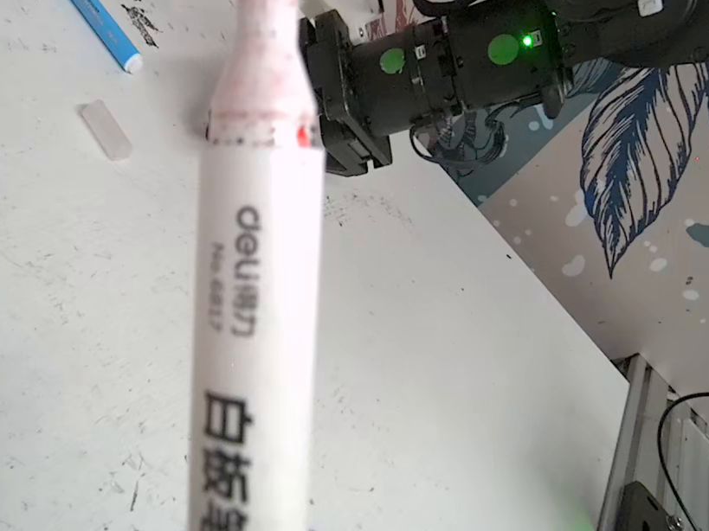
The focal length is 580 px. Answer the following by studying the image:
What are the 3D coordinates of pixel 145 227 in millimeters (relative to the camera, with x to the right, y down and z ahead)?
(-124, -21, 325)

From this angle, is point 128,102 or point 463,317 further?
point 463,317

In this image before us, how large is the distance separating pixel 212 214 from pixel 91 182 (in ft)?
0.948

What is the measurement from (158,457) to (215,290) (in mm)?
220

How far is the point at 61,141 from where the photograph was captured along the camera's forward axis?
0.315m

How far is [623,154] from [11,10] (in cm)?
57.6

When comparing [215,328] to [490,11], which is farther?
[490,11]

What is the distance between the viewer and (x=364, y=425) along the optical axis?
0.359 metres

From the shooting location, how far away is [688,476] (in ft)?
1.959

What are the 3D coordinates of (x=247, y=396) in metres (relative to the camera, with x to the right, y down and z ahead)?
(-0.012, 0.013, 0.064)

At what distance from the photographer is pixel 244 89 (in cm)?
6.3

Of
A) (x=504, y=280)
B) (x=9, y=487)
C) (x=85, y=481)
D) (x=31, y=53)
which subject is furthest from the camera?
(x=504, y=280)

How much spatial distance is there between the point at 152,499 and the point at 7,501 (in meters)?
0.060

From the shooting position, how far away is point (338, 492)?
0.317 metres

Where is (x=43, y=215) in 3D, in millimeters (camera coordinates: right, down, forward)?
(-164, -24, 280)

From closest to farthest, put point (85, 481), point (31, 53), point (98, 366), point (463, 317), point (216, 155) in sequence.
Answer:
point (216, 155) → point (85, 481) → point (98, 366) → point (31, 53) → point (463, 317)

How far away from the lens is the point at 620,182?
65.6 cm

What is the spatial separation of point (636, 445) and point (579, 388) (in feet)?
0.197

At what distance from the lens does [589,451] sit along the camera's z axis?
1.707ft

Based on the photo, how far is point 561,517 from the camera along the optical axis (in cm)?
44.1

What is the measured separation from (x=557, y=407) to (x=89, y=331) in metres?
0.393

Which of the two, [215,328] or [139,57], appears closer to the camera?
[215,328]

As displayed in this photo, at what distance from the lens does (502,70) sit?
0.340m
